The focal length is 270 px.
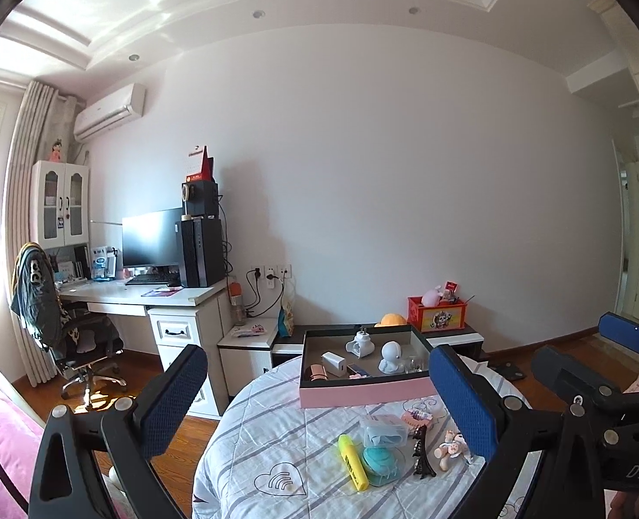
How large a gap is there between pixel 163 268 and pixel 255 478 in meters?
1.664

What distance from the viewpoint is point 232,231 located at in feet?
5.378

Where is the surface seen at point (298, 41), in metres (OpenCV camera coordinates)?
(-0.147, -1.613, 1.478)

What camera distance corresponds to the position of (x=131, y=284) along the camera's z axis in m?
1.492

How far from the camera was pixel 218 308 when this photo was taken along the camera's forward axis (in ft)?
4.557

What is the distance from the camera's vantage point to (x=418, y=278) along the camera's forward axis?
1.623 meters

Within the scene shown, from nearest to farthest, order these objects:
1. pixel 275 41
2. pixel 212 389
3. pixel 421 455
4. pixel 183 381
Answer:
1. pixel 183 381
2. pixel 421 455
3. pixel 212 389
4. pixel 275 41

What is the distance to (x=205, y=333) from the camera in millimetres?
1202

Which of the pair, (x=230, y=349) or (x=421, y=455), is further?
(x=230, y=349)

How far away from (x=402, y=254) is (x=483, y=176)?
0.826m

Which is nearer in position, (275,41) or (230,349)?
(230,349)

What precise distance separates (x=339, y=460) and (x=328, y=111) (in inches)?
69.13

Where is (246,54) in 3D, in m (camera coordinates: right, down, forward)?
(-0.530, -1.529, 1.506)

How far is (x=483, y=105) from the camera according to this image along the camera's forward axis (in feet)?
4.823

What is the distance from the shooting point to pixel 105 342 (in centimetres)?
128.5

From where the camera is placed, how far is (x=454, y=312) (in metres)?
1.415

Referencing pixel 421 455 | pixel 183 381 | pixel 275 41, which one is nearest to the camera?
pixel 183 381

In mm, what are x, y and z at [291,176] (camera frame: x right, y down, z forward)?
(-169, -511, 1594)

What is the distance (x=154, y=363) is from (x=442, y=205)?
7.999ft

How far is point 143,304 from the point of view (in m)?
1.138

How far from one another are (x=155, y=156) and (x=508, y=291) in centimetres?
279.3

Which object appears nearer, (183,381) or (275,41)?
(183,381)

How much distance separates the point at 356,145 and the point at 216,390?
1.645 metres
